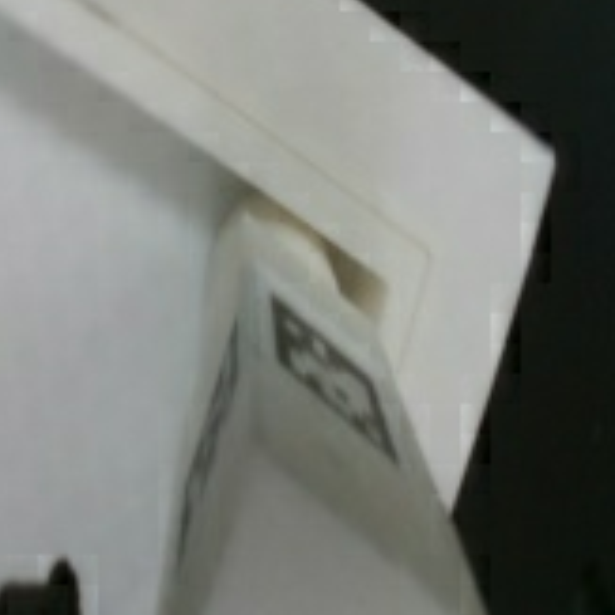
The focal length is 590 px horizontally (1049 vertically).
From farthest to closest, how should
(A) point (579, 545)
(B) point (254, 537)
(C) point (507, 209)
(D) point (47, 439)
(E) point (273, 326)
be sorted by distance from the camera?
(A) point (579, 545) > (D) point (47, 439) > (C) point (507, 209) > (E) point (273, 326) > (B) point (254, 537)

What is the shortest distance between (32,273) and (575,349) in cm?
14.6

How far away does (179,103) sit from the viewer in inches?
4.68

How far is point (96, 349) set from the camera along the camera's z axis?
0.502 feet

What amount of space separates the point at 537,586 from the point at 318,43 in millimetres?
119

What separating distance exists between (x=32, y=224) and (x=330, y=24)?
80 millimetres

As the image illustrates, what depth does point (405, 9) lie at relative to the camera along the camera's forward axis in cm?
14.9

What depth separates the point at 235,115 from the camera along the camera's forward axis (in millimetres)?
120

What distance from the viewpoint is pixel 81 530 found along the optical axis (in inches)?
6.35

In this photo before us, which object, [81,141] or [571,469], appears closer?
[81,141]

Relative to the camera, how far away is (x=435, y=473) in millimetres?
139

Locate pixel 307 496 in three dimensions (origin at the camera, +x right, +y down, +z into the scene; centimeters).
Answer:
(0.0, 1.1, 6.3)

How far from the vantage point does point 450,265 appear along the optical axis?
5.16 inches

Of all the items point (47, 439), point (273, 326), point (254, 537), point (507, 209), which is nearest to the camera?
point (254, 537)

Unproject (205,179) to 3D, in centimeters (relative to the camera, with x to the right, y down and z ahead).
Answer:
(-2.6, -1.8, 14.8)

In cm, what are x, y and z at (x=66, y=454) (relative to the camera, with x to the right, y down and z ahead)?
(-6.4, 2.2, 15.7)

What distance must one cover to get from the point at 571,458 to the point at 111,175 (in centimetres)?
13.5

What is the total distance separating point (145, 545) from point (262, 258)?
0.082 meters

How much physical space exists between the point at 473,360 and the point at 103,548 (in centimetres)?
10.2

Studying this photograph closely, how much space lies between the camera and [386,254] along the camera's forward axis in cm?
12.9

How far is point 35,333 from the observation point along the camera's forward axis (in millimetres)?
150

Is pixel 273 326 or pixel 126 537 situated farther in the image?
pixel 126 537

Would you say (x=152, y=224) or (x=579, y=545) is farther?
(x=579, y=545)
